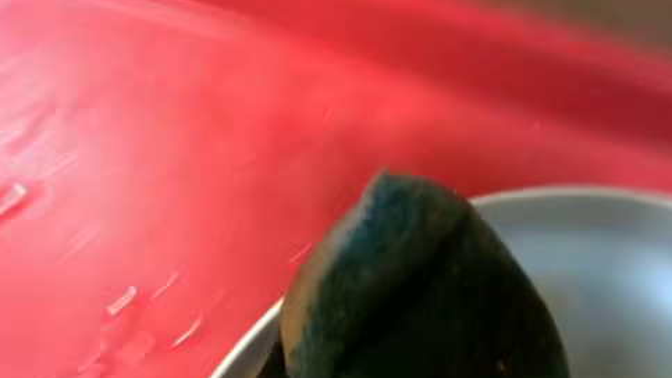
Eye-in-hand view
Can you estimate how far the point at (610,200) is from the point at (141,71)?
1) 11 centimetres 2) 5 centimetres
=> 1) 11 centimetres
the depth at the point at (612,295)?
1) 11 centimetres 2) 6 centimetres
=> 1) 11 centimetres
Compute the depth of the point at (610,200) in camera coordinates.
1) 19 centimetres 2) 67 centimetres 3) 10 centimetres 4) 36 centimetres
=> 3) 10 centimetres
